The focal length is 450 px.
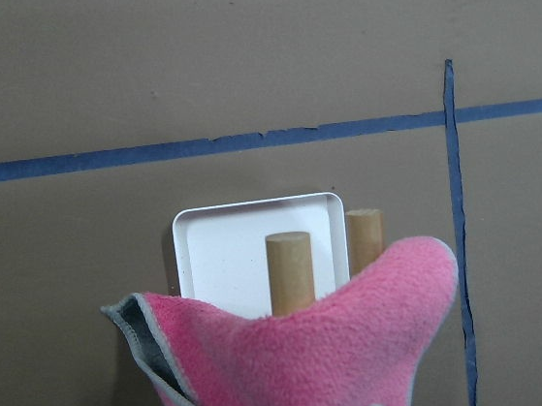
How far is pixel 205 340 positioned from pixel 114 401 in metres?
0.126

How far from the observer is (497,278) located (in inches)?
13.01

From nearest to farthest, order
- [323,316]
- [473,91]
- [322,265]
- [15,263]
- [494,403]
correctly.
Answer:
1. [323,316]
2. [15,263]
3. [322,265]
4. [473,91]
5. [494,403]

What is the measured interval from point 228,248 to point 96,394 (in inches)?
4.58

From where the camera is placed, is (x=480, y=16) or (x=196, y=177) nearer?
(x=196, y=177)

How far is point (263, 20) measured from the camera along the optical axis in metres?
0.276

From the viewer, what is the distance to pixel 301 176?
28.8 centimetres

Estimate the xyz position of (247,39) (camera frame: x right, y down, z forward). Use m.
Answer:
(-0.014, -0.099, 0.275)

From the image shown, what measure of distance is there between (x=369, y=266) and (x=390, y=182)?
5.74 inches

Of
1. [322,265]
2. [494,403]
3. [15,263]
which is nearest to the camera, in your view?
[15,263]

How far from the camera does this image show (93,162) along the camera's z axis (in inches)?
10.13

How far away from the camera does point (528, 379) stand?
13.54 inches

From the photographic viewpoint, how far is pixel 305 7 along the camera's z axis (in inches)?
11.11

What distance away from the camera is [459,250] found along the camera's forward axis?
32.1cm

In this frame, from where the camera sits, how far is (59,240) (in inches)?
10.05

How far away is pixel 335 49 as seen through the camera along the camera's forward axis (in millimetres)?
289

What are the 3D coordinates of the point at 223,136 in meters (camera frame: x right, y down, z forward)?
(-0.029, -0.040, 0.275)

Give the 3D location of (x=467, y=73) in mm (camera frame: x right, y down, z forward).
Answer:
(136, -90, 313)

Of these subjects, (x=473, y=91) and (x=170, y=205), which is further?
(x=473, y=91)

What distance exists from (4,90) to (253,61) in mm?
139

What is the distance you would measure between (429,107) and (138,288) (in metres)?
0.223

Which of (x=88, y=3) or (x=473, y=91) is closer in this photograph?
(x=88, y=3)

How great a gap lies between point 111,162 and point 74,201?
0.030 meters
